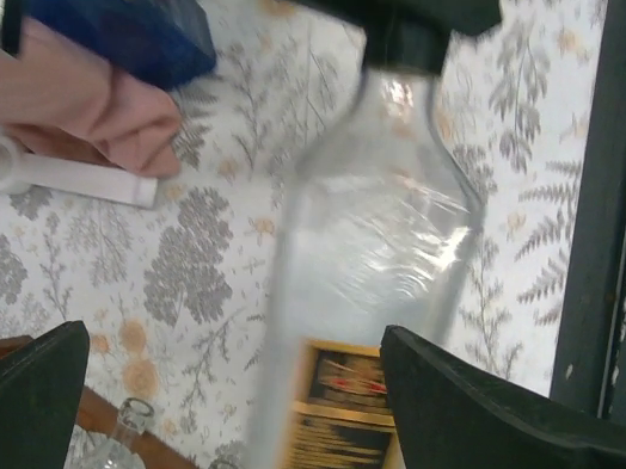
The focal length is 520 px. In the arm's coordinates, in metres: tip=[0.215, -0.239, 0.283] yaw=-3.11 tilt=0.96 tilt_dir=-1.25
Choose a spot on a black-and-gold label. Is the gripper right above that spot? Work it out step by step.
Black-and-gold label: pixel (341, 454)
Where the gripper would land: (266, 326)
Gap right in the picture: about 0.022 m
Gap up in the picture: about -0.044 m
Picture right, in the arm's axes = (cos(yaw), sin(yaw)) = (cos(-3.11), sin(-3.11)) = (-1.000, -0.032)
Picture up, in the arm's axes = (-sin(yaw), cos(yaw)) = (0.032, -1.000)
Move = gap right * picture right + gap up * picture up = 0.022 * (-1.000, -0.032) + (-0.044) * (0.032, -1.000) = (-0.023, 0.043) m
New position = tip + move = (0.215, -0.239) + (-0.023, 0.043) = (0.192, -0.196) m
Length of the move = sqrt((-0.023)^2 + 0.043^2) = 0.049 m
Lined up (within 0.02 m)? 0.049 >= 0.02, so no
